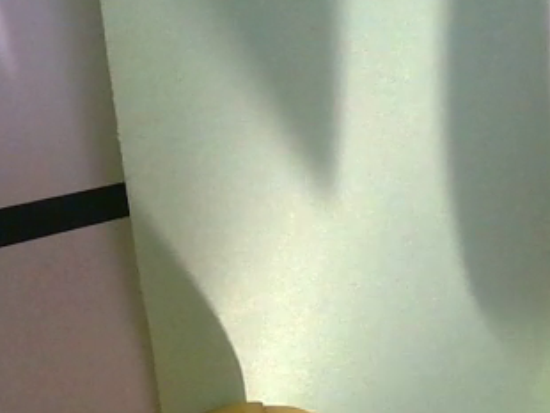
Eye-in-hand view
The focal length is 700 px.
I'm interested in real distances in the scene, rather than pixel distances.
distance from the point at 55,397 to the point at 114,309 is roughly 11 millimeters
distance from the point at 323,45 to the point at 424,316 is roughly 50 millimeters
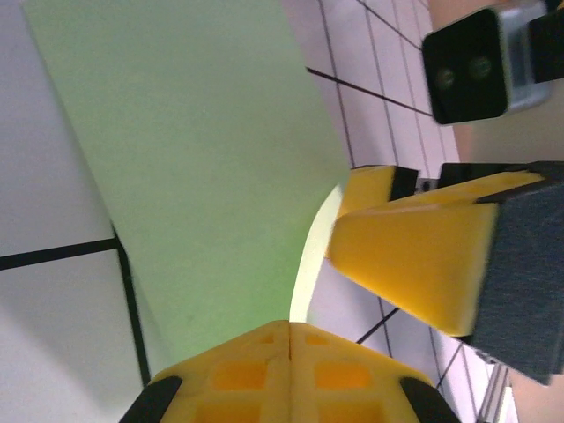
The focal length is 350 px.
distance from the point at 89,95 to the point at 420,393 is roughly 140 millimeters
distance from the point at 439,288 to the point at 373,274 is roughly 16 millimeters
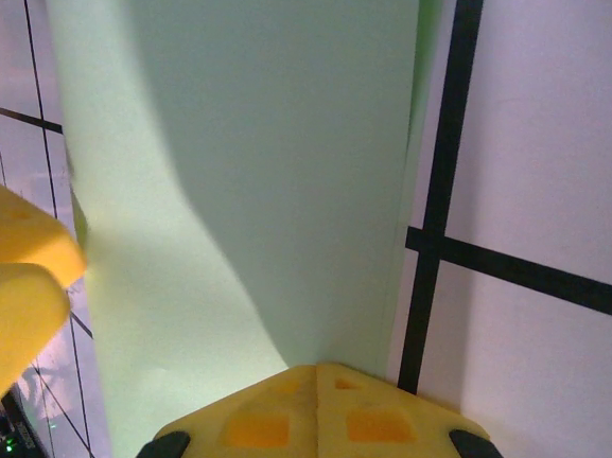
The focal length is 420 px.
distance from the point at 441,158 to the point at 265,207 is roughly 39 millimeters
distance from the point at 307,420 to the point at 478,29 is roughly 63 millimeters
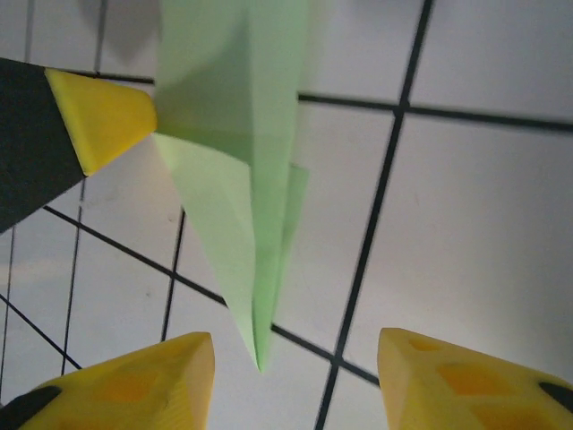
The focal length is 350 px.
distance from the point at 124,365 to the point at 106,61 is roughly 211 millimeters
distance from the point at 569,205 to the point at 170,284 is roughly 178 millimeters
